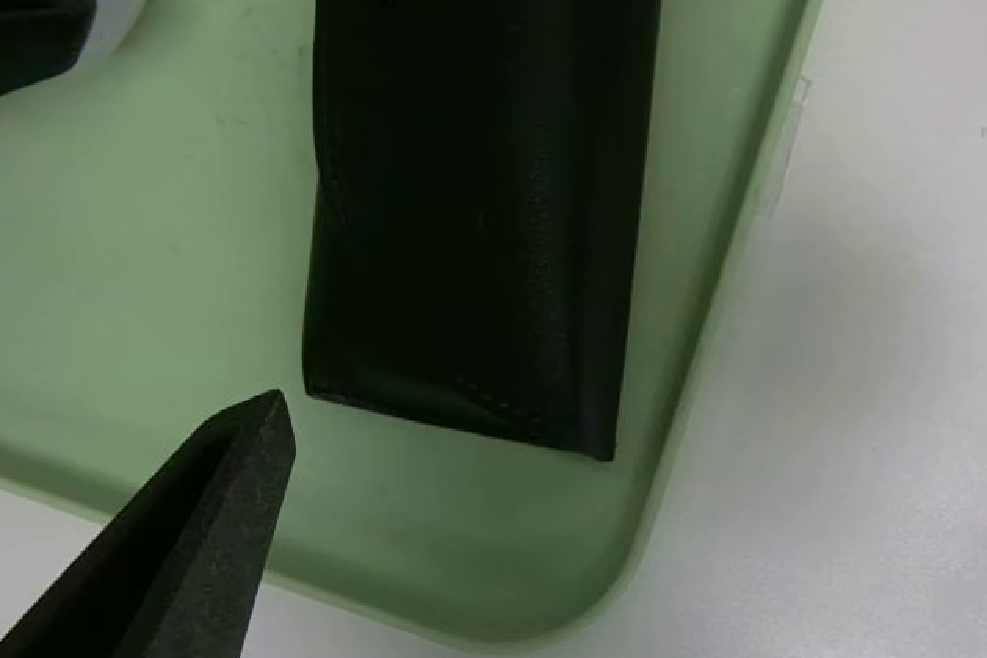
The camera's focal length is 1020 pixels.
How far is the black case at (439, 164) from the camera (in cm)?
20.1
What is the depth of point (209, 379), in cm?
23.8
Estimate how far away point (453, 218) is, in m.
0.192
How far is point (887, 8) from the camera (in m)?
0.217
